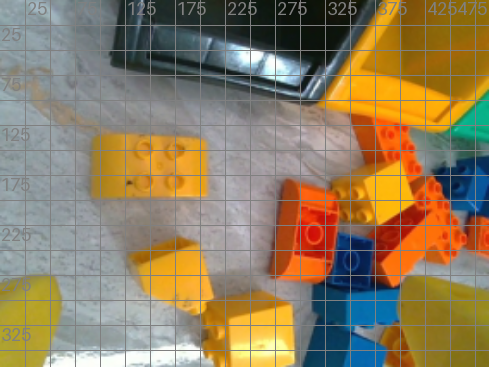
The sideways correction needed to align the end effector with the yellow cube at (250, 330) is 0.012 m to the right.
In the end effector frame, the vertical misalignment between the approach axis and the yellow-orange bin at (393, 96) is 0.018 m up.
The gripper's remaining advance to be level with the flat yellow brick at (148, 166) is 0.085 m.
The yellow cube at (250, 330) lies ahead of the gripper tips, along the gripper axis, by 0.051 m.
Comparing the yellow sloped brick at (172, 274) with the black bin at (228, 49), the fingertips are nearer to the yellow sloped brick.
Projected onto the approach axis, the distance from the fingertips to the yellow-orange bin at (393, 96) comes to 0.150 m.
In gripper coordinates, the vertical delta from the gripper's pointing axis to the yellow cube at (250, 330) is 0.079 m down.
